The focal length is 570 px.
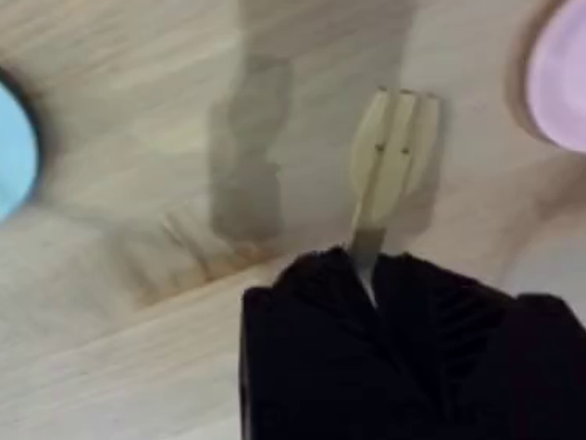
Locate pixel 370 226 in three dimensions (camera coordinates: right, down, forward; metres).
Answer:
(0.026, 0.002, 0.199)

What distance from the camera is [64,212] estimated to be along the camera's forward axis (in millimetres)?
259

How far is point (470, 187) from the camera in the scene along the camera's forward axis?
0.929 feet

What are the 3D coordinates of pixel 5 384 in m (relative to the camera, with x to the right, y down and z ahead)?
(-0.160, 0.092, 0.300)

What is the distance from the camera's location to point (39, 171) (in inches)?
9.81

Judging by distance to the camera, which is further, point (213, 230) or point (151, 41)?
point (213, 230)

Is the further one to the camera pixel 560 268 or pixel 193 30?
pixel 560 268

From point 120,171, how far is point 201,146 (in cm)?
3.9

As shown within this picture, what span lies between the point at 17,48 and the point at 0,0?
19 millimetres

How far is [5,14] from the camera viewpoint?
0.218m

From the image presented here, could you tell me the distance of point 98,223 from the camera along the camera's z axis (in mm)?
265

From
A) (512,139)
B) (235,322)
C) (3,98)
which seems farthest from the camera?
(235,322)

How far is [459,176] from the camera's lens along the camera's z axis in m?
0.280

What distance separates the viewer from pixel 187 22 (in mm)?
230

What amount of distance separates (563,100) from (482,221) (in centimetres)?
6.6

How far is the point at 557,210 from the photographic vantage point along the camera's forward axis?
11.64 inches

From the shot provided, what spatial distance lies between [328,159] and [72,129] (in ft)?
0.384

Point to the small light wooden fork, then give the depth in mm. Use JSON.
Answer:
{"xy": [386, 157], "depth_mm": 194}
